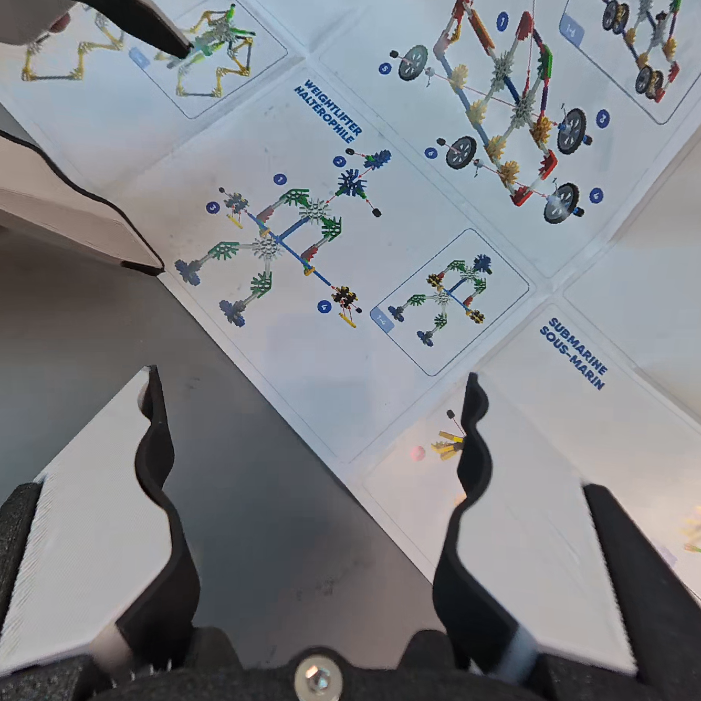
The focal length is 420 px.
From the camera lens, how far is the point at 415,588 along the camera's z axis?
176mm

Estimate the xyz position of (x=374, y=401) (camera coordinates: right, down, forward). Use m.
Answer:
(0.010, 0.027, 0.202)

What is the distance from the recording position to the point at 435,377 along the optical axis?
0.209 m

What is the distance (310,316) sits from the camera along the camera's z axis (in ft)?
0.698

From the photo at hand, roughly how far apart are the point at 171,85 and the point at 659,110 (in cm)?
22.7

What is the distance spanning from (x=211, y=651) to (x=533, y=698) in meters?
0.041

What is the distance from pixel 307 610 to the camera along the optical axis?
0.167m

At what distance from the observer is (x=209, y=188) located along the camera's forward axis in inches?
9.04

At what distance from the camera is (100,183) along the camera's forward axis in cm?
22.3

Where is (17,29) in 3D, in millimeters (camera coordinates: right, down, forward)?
(-133, -124, 178)

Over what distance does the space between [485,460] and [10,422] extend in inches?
8.01

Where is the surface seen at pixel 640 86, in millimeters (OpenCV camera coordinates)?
(108, -96, 186)

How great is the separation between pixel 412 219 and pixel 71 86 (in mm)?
196

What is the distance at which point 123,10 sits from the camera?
6.91 inches

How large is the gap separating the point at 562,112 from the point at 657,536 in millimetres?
198

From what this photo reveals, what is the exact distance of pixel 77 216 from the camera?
0.141m

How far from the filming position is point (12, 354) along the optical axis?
0.618 feet
